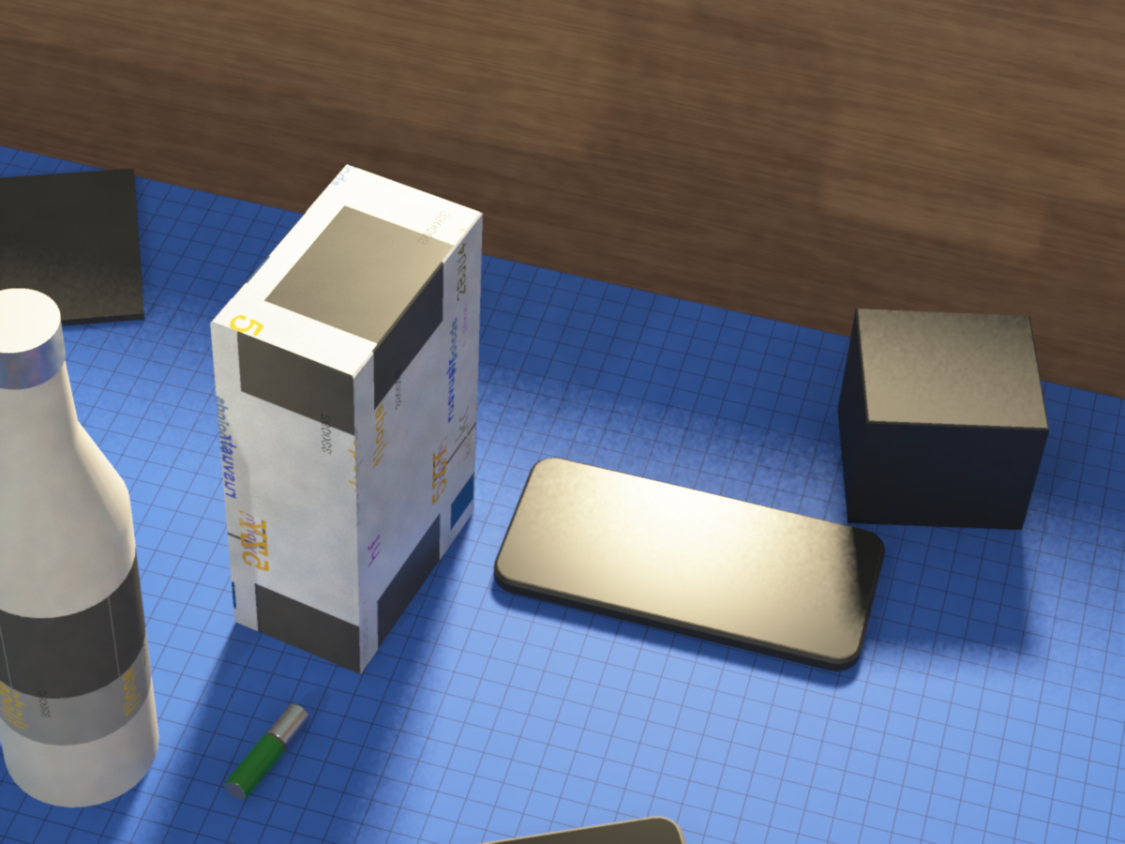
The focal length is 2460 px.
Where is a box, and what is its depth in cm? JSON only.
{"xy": [350, 414], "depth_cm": 88.6}
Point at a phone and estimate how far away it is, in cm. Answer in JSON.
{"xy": [692, 564], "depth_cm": 103.3}
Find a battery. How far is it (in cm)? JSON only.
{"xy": [266, 751], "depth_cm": 95.5}
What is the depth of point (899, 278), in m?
1.351
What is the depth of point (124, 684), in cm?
90.9
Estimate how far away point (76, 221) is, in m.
1.169
